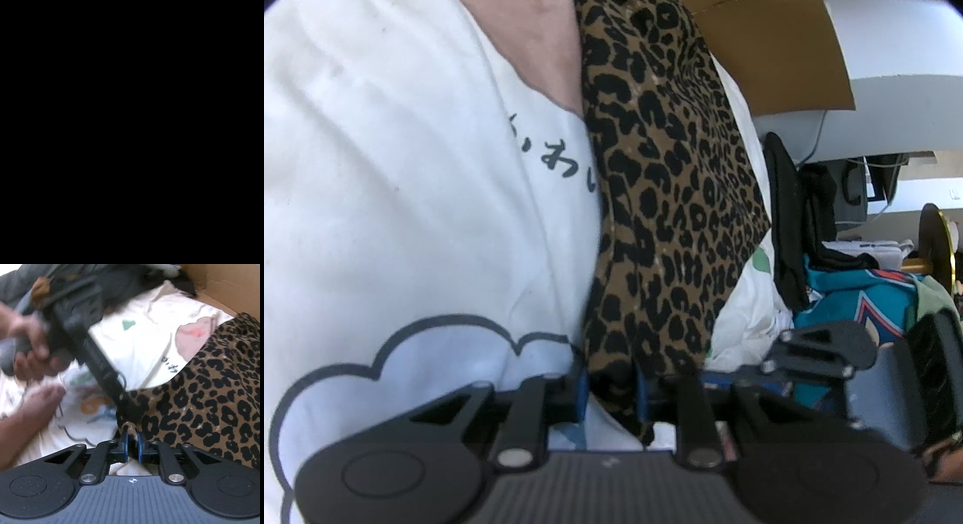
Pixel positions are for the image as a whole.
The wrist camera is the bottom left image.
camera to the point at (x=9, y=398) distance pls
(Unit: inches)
I'd say 11.9 in.
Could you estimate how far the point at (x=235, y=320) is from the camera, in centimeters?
I'd estimate 25.7 cm.
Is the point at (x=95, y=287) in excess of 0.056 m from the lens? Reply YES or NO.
YES
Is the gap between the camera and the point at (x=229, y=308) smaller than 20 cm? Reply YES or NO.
NO
